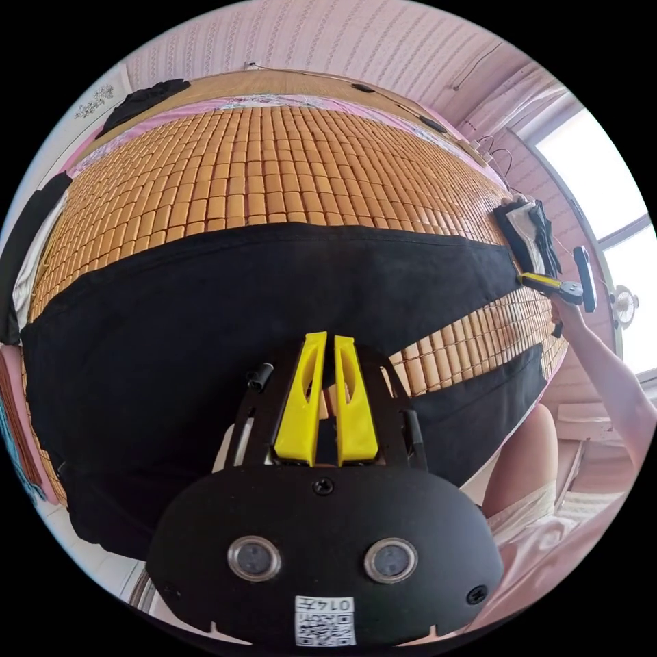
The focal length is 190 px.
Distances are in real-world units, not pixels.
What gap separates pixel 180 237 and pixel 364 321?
0.243 metres

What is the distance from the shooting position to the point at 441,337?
24.4cm

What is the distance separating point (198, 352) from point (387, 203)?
0.344 m

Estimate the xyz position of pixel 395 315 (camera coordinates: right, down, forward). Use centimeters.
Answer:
(7.7, -2.3, 22.2)

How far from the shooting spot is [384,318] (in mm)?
218

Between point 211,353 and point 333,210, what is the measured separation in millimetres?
236

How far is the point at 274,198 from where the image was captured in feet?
0.706

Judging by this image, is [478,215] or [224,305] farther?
[478,215]

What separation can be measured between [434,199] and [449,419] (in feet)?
1.378

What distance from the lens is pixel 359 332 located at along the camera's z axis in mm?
208

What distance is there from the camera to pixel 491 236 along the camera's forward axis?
36.9 centimetres

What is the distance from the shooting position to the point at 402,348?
0.221 metres

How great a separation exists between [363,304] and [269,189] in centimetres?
20.8

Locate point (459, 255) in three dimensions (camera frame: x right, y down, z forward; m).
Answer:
(0.233, -0.143, 0.285)

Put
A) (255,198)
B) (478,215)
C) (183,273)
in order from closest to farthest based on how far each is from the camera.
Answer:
1. (183,273)
2. (255,198)
3. (478,215)

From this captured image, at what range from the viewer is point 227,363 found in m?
0.166

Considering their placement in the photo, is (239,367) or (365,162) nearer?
(239,367)

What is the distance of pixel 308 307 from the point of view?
199 mm

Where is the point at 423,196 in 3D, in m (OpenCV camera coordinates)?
(0.190, -0.280, 0.305)

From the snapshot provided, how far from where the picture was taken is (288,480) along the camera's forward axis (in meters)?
0.047

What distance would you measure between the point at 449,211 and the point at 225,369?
0.492 meters

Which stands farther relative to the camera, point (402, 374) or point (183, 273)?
point (402, 374)

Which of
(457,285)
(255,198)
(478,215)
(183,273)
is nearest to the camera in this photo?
(183,273)
